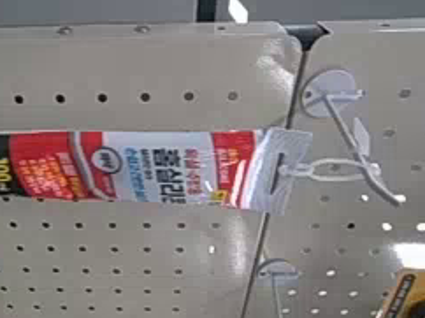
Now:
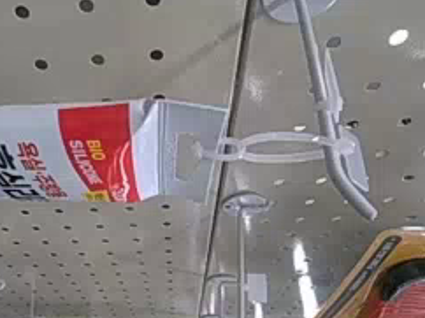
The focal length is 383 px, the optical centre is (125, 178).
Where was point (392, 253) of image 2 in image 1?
[410, 292]
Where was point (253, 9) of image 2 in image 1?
[295, 106]
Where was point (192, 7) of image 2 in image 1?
[256, 103]
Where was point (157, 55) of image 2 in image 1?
hidden
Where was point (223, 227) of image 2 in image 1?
[256, 297]
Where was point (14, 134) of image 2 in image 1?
[183, 143]
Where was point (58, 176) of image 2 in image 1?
[204, 173]
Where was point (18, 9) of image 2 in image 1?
[143, 95]
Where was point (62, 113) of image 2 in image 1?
[211, 134]
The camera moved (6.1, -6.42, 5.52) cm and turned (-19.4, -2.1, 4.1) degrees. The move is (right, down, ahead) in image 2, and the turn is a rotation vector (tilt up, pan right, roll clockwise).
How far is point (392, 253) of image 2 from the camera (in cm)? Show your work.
Match in image 1: (410, 292)
Lens distortion: small
Corrected for the turn = (410, 292) rotated by (19.4, 2.1, -4.1) degrees = (425, 140)
Shift in y = 140 - 253 = -113 px
Pixels from centre = 140 - 178 = -38 px
Depth = (focal length * move down - pixels from centre * move ahead) / shift = (383 * (-6.42) - (-38) * 5.52) / (-113) = (-2458.86 - (-209.76)) / (-113) = -2249.1 / (-113) = 19.9 cm
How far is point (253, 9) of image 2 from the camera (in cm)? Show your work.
Match in image 1: (295, 106)
Lens distortion: small
Corrected for the turn = (295, 106) rotated by (19.4, 2.1, -4.1) degrees = (327, -62)
Shift in x = 327 - 253 = 74 px
Pixels from centre = 327 - 125 = 202 px
Depth = (focal length * move right - pixels from centre * move ahead) / shift = (383 * 6.1 - 202 * 5.52) / 74 = (2336.3 - 1115.04) / 74 = 1221.26 / 74 = 16.5 cm
